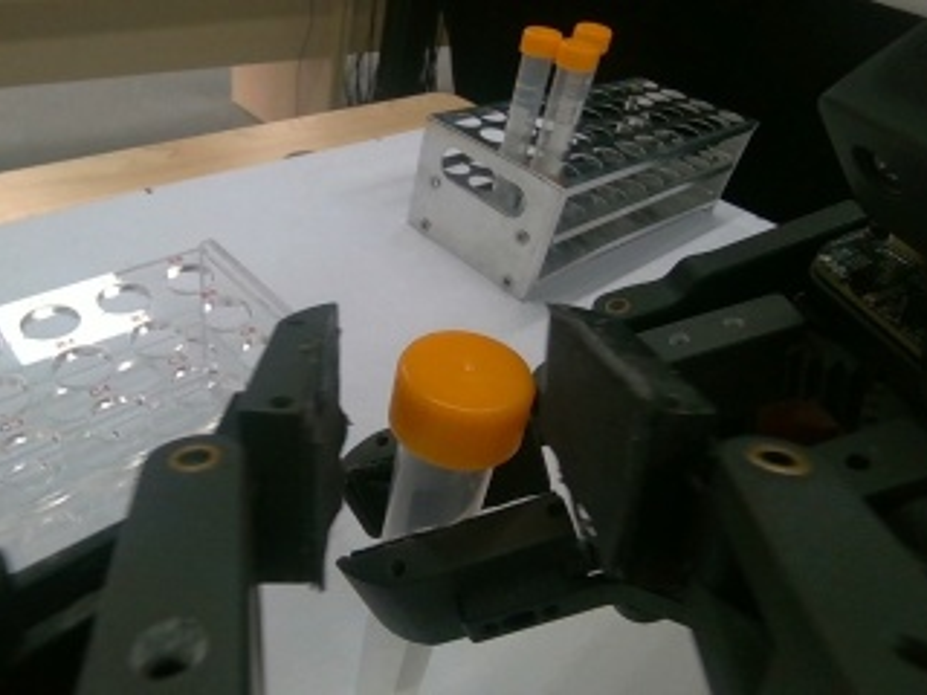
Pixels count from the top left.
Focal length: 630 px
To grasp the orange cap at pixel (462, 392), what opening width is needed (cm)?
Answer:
Approximately 2.0 centimeters.
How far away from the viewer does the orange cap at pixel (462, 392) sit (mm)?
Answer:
Approximately 93 millimeters.
